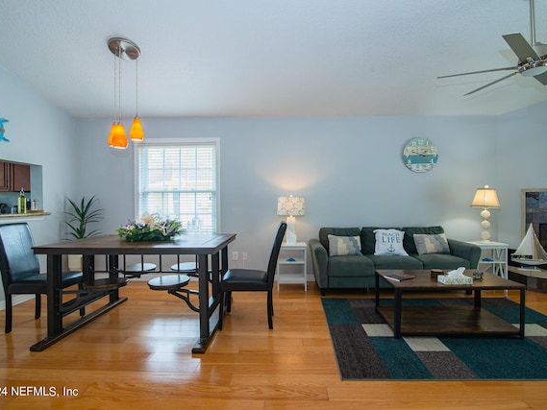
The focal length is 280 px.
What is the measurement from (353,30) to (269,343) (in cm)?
284

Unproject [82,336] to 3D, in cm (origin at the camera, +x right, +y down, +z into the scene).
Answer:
(-165, 114, 244)

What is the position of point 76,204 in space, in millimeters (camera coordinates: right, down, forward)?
(-2951, -15, 4246)

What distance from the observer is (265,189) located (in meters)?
4.16

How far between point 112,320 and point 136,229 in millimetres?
971

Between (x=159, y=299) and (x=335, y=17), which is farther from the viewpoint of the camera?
(x=159, y=299)

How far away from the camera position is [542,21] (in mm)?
2339

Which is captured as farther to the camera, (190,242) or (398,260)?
(398,260)

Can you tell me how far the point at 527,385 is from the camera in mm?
1702

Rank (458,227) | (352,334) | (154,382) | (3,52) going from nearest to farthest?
1. (154,382)
2. (352,334)
3. (3,52)
4. (458,227)

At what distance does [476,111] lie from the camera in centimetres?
394

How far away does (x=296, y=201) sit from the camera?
378 cm

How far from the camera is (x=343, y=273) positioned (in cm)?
334

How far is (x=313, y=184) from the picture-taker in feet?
13.6

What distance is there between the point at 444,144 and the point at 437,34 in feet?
6.49

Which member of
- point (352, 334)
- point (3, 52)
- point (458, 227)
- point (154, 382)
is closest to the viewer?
point (154, 382)

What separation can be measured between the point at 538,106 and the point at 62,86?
6.20 metres

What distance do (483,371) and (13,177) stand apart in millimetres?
5675

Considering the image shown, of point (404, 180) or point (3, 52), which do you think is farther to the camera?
point (404, 180)

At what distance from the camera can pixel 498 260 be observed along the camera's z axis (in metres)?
3.66

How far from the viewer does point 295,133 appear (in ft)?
13.6

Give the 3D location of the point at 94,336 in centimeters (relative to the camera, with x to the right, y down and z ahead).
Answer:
(-154, 114, 244)

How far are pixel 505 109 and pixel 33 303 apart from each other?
21.6 ft
